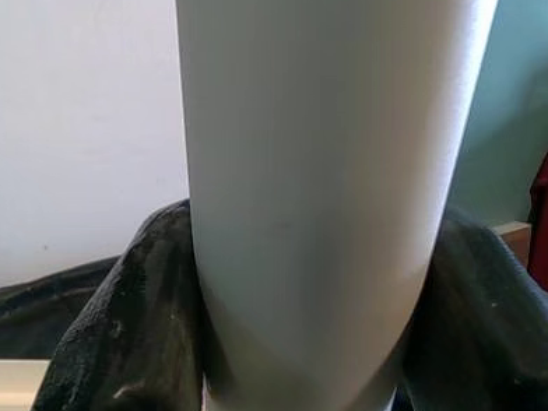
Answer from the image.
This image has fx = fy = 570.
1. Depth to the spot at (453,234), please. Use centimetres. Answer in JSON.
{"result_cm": 7.4}
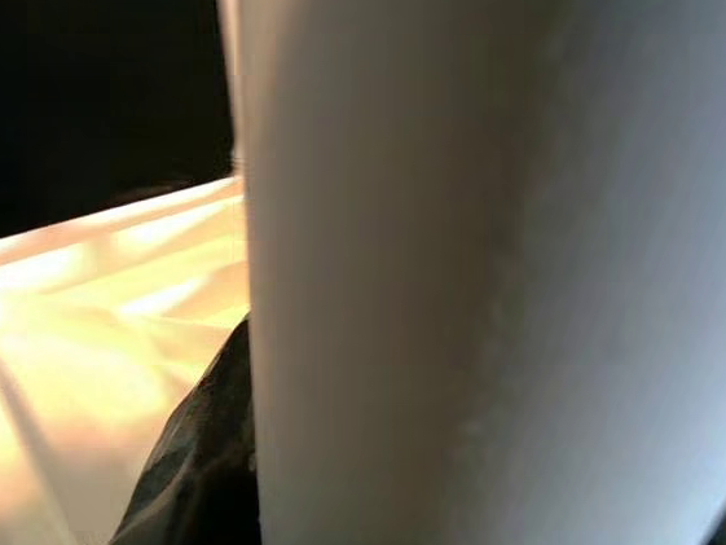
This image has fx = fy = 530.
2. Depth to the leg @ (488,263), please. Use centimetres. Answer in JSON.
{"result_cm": 5.2}
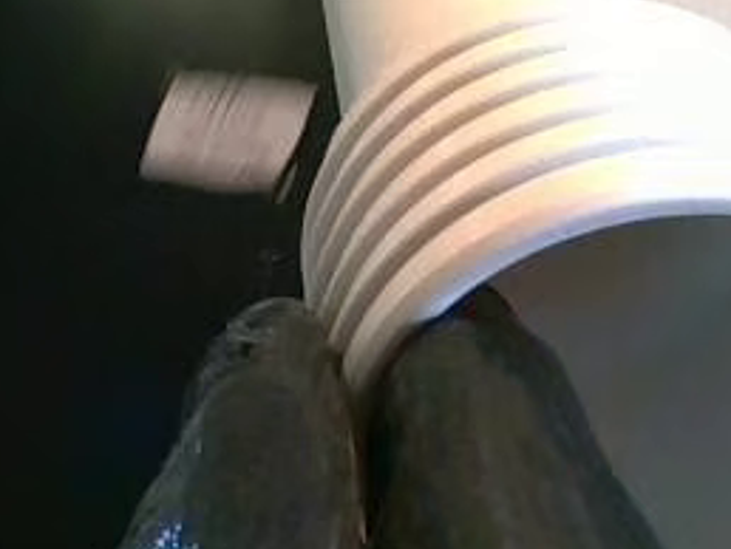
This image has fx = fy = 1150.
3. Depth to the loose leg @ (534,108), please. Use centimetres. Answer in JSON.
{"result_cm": 8.6}
